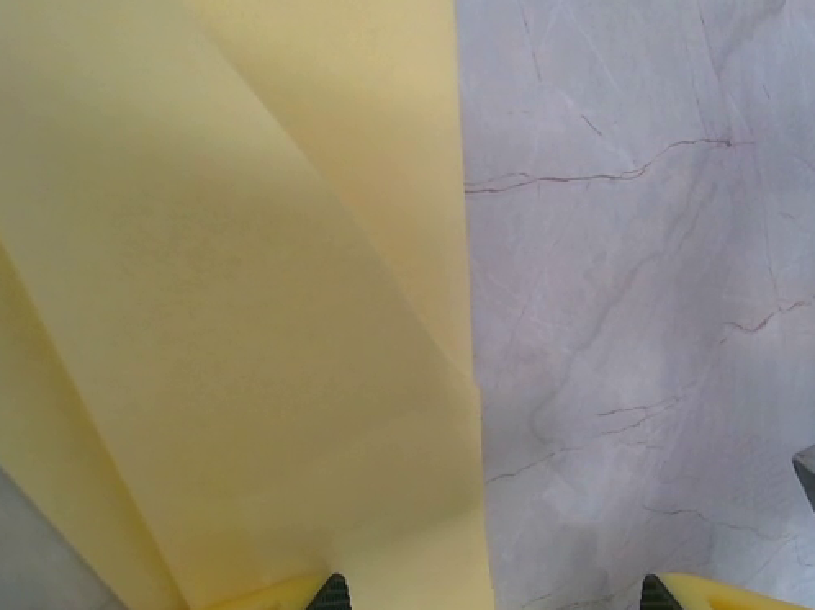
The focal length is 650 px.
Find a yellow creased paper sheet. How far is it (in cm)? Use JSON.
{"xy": [287, 424], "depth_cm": 8.6}
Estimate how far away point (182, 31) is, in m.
0.071
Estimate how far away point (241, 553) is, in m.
0.084
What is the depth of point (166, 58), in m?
0.070
